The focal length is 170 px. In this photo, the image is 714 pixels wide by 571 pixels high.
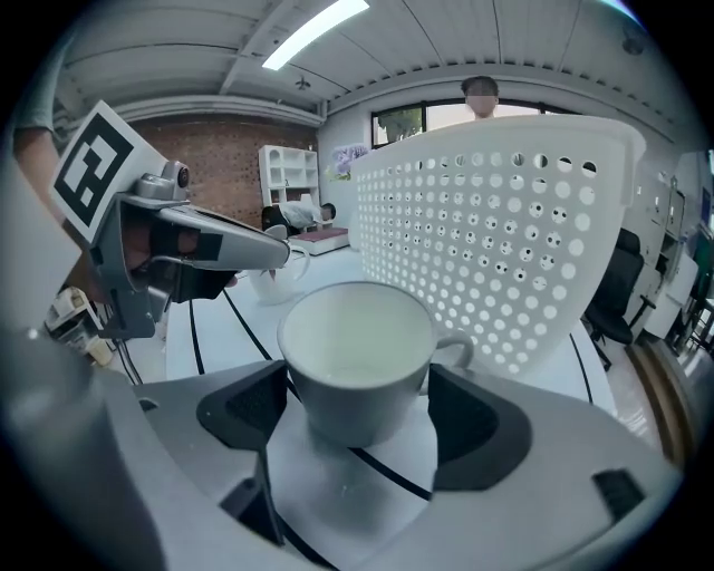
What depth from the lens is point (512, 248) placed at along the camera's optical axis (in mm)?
97

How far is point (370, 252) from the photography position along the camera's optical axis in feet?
0.92

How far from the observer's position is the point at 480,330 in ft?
0.45

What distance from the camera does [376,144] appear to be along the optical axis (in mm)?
2429

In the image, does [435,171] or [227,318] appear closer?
[435,171]

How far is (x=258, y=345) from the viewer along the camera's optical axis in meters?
0.18

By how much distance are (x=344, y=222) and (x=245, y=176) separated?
73.67 inches

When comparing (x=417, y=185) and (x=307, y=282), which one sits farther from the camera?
(x=307, y=282)

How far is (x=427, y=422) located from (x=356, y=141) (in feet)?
11.02

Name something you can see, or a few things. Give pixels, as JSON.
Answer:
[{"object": "cup", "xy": [358, 358]}]

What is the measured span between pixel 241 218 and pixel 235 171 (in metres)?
0.73

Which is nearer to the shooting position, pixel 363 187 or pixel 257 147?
pixel 363 187

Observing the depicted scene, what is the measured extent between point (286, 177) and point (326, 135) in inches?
48.25

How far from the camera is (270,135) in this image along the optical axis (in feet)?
6.77

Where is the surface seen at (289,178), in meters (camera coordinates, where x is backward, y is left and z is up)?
(-2.444, 1.131, 1.738)

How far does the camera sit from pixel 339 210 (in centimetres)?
308.1

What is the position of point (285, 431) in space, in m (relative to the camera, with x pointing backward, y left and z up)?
(-0.102, 0.057, -0.117)

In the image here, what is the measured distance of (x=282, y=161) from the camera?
2155mm
